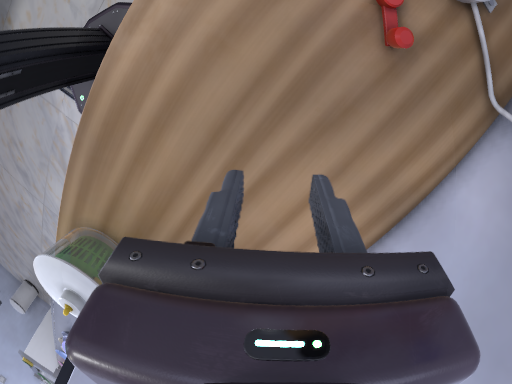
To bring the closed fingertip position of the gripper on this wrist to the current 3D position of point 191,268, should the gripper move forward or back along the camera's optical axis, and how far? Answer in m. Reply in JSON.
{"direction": "back", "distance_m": 0.094}

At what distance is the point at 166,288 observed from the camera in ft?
0.203

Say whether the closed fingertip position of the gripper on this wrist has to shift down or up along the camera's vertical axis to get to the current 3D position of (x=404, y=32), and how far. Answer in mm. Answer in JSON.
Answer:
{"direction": "up", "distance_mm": 146}

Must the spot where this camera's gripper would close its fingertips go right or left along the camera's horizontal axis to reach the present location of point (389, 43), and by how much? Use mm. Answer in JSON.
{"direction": "right", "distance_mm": 122}

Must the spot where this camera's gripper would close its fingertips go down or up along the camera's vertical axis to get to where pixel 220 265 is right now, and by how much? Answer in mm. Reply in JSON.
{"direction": "down", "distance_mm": 25}

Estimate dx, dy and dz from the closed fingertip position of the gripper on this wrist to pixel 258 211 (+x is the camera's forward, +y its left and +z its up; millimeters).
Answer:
(170, 10, -30)

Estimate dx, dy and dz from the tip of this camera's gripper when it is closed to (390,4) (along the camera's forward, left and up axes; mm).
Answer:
(17, -120, 182)

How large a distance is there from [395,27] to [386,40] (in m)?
0.019

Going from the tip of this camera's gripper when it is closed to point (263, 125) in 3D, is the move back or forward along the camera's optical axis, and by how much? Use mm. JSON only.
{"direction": "forward", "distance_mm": 113}

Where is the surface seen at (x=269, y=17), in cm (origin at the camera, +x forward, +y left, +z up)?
(21.7, -1.4, 17.7)

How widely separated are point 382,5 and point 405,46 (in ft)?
0.182

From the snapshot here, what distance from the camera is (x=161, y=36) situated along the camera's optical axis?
23.0cm

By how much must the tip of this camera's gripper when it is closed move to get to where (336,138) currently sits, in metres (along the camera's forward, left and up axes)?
(0.114, -0.078, 0.057)

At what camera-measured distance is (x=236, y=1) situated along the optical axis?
20.9 cm

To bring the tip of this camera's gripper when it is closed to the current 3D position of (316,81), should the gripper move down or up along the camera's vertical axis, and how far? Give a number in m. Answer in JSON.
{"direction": "up", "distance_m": 0.113}

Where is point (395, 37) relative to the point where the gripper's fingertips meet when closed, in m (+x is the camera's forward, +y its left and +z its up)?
(0.022, -0.119, 0.142)

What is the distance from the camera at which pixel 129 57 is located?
242 millimetres

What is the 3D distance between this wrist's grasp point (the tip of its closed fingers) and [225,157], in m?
0.149

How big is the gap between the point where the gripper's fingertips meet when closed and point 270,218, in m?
0.179
